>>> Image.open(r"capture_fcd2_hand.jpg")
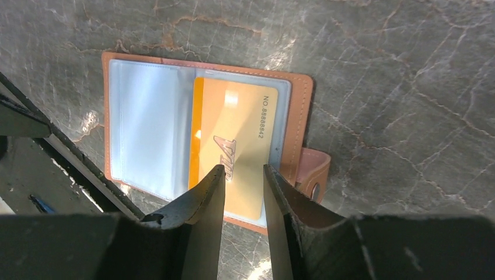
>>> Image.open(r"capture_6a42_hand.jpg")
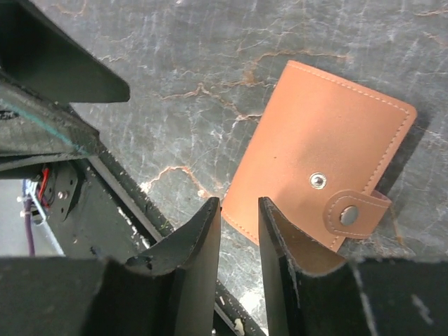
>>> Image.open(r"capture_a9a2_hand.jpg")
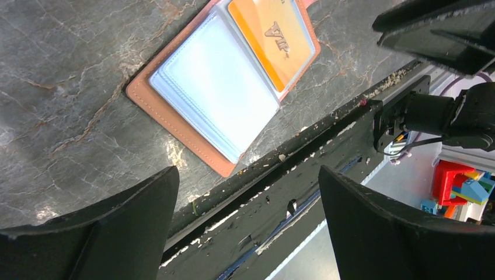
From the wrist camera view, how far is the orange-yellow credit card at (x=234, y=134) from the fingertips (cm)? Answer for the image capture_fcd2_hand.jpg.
The orange-yellow credit card at (x=234, y=134) lies roughly 2.3 centimetres from the fingertips.

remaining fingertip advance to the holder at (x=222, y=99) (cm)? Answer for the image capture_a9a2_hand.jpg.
The fingertips would draw even with the holder at (x=222, y=99) after a forward move of 6.1 centimetres.

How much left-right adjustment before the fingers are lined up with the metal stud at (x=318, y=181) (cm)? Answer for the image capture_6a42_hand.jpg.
Compared with the fingertips, the metal stud at (x=318, y=181) sits off to the side by 4.2 centimetres to the right.

